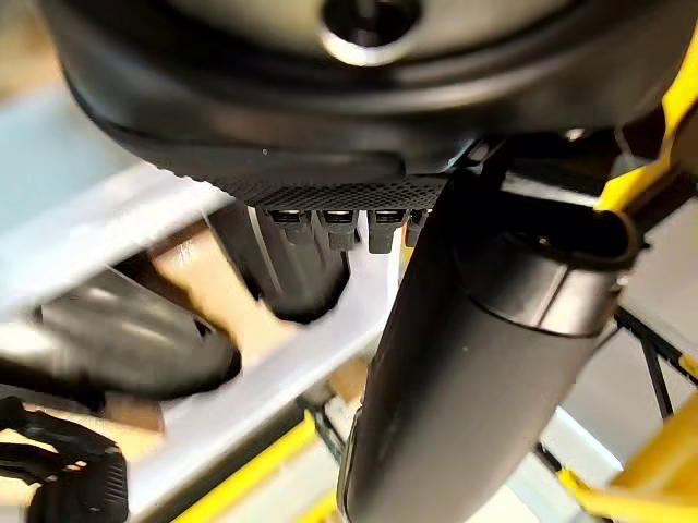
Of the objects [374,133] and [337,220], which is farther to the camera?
[337,220]

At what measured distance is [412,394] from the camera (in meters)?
0.07

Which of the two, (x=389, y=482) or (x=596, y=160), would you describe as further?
(x=389, y=482)

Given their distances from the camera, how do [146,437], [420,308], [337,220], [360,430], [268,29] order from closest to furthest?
[268,29] < [420,308] < [360,430] < [337,220] < [146,437]

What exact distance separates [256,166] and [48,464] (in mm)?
356

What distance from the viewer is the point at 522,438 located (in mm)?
67

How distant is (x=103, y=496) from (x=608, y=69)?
0.39 meters

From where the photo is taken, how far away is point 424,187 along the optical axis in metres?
0.08

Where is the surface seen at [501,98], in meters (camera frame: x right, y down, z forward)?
(0.019, -0.025, 0.046)

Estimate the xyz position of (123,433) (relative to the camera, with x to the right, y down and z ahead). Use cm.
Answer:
(-25.0, 16.8, 34.3)

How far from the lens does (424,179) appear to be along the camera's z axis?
7.4cm

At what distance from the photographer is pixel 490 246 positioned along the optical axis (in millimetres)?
52

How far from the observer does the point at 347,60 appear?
4.3 cm

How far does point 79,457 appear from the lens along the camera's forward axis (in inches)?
10.65

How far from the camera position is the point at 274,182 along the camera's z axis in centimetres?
6.5

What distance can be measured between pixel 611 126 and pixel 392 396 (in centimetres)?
6.4

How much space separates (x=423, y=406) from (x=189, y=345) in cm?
36.6

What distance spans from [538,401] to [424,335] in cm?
2.5

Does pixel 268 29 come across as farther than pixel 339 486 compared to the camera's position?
No

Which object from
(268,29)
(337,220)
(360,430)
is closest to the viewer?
(268,29)

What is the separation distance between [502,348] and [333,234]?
105 mm

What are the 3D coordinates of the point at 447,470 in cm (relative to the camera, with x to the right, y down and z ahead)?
(1.9, 4.4, 7.3)

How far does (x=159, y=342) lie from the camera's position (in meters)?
0.34
